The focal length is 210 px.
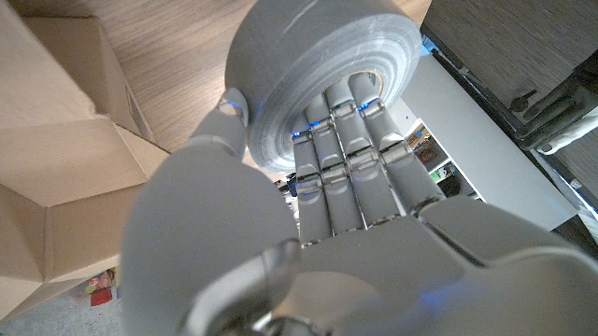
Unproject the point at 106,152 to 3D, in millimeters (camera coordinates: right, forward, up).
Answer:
(-321, 343, 39)

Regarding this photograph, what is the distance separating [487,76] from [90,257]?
7.003 ft

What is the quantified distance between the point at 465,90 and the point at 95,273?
222.4 centimetres

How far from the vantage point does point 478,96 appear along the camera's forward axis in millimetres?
1541

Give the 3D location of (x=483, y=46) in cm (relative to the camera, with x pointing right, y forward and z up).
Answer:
(122.2, 137.8, 81.0)

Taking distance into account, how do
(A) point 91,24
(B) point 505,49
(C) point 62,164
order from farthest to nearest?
(B) point 505,49
(C) point 62,164
(A) point 91,24

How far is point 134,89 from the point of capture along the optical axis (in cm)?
28.9

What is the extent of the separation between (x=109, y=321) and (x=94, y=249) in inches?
39.62

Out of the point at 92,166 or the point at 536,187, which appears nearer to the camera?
the point at 92,166

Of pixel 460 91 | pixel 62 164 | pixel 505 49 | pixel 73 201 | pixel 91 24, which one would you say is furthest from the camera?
pixel 460 91

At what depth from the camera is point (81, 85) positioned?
0.568 feet

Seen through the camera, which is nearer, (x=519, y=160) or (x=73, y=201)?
(x=73, y=201)

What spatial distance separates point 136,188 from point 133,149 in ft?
0.96

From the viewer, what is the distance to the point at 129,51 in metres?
0.25

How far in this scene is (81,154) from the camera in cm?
32.7

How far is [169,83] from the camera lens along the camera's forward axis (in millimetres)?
305

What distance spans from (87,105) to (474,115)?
2057mm

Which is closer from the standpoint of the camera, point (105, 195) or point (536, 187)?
point (105, 195)

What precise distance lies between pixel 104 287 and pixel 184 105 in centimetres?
107.5

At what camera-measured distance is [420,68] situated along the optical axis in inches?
66.11

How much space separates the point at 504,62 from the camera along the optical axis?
4.322 feet

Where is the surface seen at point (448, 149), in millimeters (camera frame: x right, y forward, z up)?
(1050, 1468, 187)

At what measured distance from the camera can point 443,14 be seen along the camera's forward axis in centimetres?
152.3
